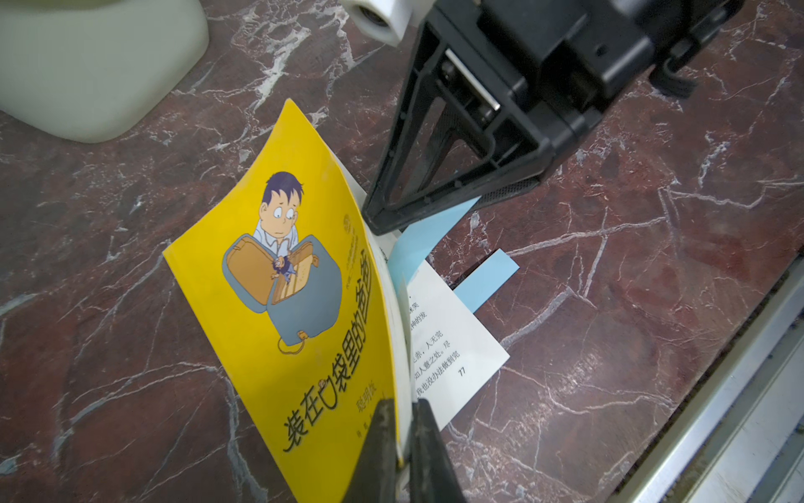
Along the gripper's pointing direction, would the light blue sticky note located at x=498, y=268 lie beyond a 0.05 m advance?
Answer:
yes
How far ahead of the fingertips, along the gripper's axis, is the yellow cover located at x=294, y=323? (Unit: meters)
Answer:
0.082 m
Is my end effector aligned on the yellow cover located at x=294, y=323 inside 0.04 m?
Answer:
no
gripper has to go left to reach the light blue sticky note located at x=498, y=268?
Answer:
no
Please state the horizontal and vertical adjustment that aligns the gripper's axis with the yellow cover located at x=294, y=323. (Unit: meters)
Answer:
left: 0.070 m; down: 0.035 m
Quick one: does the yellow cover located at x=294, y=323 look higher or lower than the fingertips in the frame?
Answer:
higher
